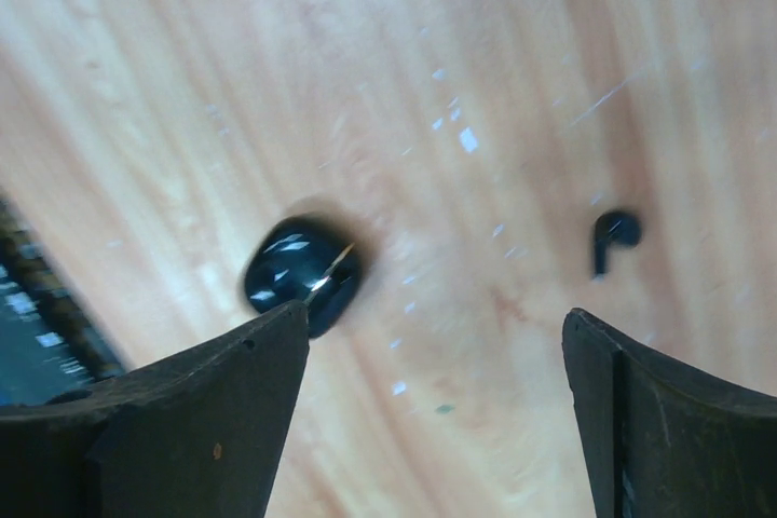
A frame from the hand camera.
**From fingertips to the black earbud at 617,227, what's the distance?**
The fingertips are 3 inches from the black earbud at 617,227.

